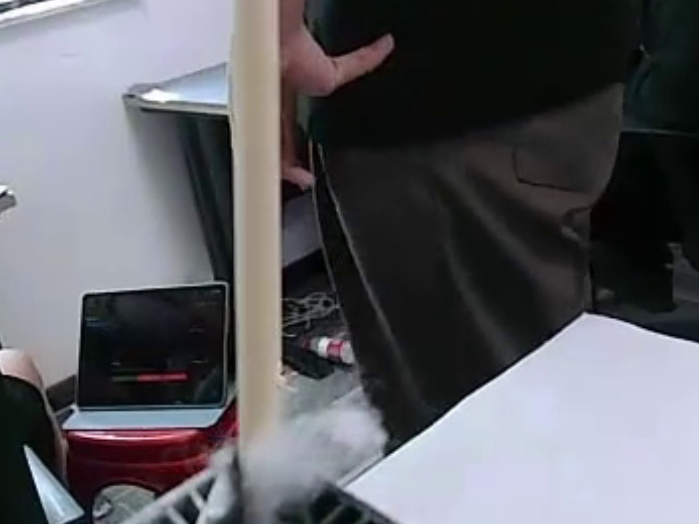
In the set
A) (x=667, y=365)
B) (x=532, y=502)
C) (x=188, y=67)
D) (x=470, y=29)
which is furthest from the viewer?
(x=188, y=67)

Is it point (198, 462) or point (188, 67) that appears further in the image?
point (188, 67)

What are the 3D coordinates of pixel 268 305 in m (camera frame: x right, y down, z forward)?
(-0.011, 0.006, 0.126)

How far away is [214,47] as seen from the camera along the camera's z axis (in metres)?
2.448

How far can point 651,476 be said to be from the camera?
0.569 meters

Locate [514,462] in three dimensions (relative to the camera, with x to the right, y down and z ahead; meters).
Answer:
(0.110, 0.133, 0.605)

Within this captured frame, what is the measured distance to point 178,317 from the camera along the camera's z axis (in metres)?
1.363

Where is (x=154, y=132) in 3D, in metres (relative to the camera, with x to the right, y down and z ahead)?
(-0.506, -0.336, 2.351)

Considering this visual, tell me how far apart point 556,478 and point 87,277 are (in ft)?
6.125

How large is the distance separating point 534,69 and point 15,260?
155.8 centimetres

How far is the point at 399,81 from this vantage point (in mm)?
927

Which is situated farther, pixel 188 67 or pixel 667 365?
pixel 188 67

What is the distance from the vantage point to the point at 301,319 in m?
2.492

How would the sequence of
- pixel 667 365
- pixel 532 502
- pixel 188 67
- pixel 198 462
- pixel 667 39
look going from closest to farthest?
pixel 532 502 < pixel 667 365 < pixel 198 462 < pixel 667 39 < pixel 188 67

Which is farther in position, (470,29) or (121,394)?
(121,394)

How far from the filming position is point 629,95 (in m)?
1.590

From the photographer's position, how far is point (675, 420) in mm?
616

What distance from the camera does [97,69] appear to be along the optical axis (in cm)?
222.9

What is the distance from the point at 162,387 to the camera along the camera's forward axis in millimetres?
1337

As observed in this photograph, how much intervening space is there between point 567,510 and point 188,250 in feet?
6.571

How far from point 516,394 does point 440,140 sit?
1.180 feet

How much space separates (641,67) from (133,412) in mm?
998

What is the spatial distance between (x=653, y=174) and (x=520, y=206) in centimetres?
72.9
